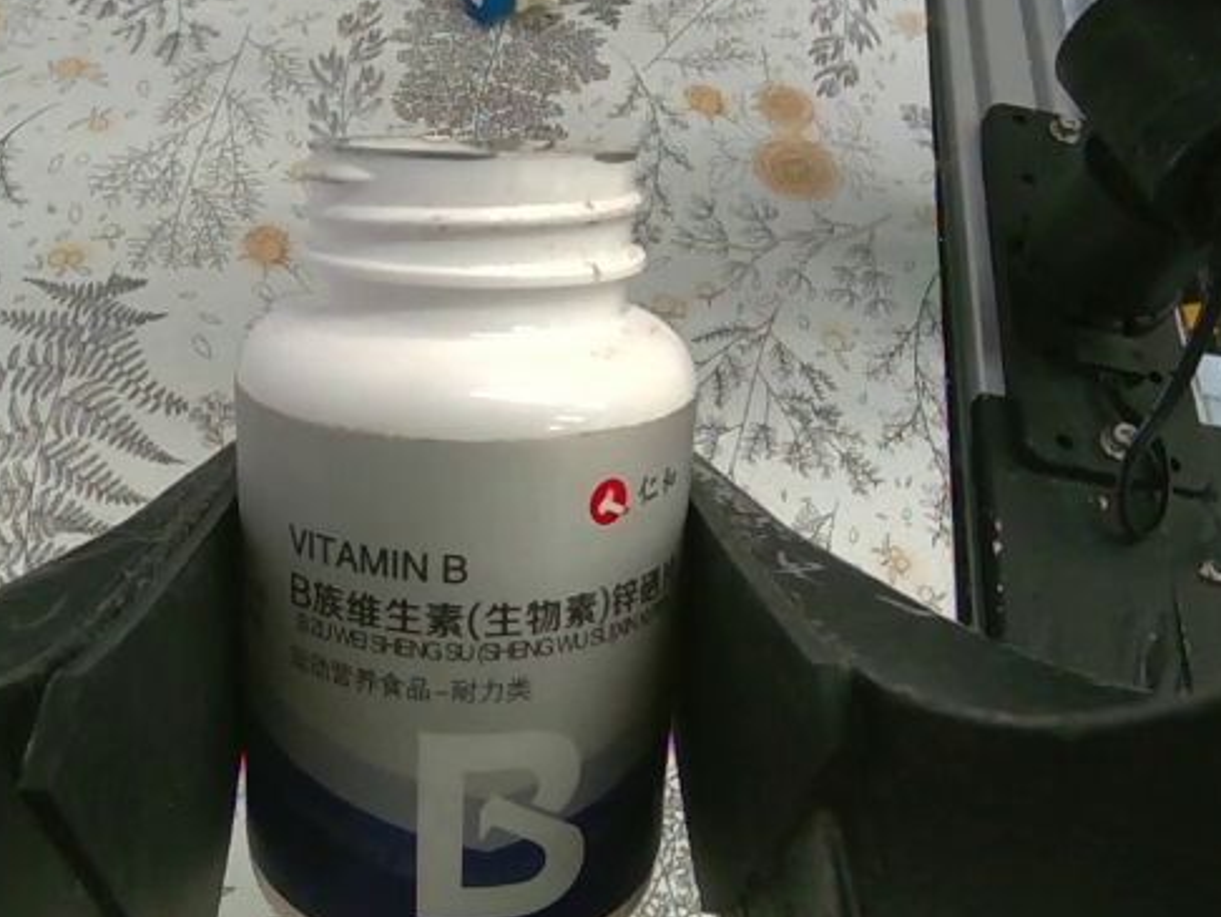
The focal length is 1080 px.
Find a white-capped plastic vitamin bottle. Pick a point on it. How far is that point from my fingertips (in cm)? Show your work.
Where the fingertips would meet: at (459, 469), depth ~ 14.9 cm
White-capped plastic vitamin bottle: at (466, 390), depth ~ 9.8 cm
Ahead = object depth - fingertip depth = 9.8 - 14.9 = -5.1 cm
Right of the fingertips ~ 0.1 cm
Down from the fingertips ~ -1.4 cm
Straight-line distance = sqrt(ahead**2 + right**2 + down**2) = sqrt((-5.1)**2 + 0.1**2 + (-1.4)**2) = 5.3 cm
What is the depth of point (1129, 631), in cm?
36.8
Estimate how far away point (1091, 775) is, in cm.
4.6
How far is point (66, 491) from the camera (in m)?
0.379
